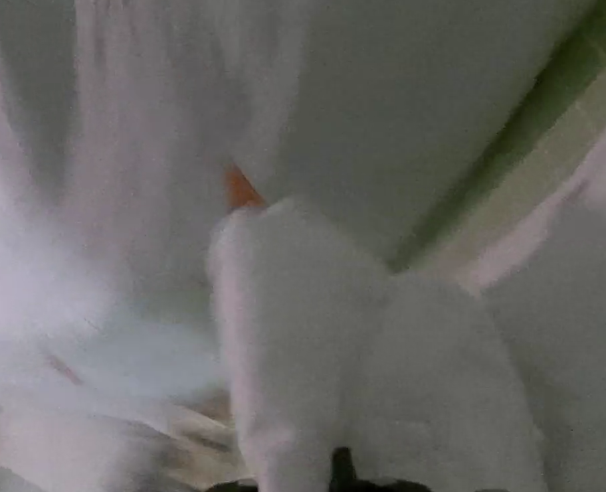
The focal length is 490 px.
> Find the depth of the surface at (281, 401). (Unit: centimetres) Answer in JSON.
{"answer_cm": 12.0}
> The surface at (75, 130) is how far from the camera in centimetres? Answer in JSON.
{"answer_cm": 30.0}
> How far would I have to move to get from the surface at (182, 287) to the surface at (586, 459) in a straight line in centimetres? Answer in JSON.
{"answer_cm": 32.3}
